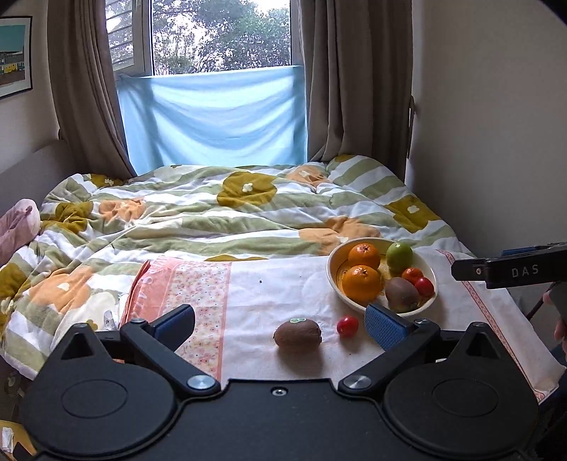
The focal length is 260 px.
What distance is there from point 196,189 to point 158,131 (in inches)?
26.07

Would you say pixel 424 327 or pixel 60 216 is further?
pixel 60 216

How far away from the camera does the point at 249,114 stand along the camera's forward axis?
4.781ft

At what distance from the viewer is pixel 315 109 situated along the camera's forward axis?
125.8cm

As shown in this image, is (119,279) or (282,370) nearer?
(282,370)

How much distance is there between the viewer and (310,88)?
3.986 feet

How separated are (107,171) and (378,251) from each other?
1632 mm

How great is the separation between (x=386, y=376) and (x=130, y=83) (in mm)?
1831

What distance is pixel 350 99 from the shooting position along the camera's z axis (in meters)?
1.16

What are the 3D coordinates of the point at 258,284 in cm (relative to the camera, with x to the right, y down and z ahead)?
(-3.8, 6.6, 45.9)

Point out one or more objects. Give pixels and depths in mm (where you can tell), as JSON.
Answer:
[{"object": "bowl", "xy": [331, 262], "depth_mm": 456}, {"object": "loose tomato", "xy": [347, 326], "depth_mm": 352}, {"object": "white cloth", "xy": [284, 284], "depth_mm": 458}, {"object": "pink flowered band", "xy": [198, 294]}, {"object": "flowered quilt", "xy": [230, 212], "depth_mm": 997}, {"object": "loose kiwi", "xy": [298, 333], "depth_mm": 330}]

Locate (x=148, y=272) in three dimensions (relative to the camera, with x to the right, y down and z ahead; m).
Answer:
(-0.260, 0.050, 0.478)

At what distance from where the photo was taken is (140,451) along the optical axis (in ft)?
0.12

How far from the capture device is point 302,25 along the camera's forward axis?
1.00m

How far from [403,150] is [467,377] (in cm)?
161.6

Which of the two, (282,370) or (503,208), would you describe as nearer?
(282,370)

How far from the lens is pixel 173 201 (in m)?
1.08

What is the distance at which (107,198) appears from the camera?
107.3 centimetres
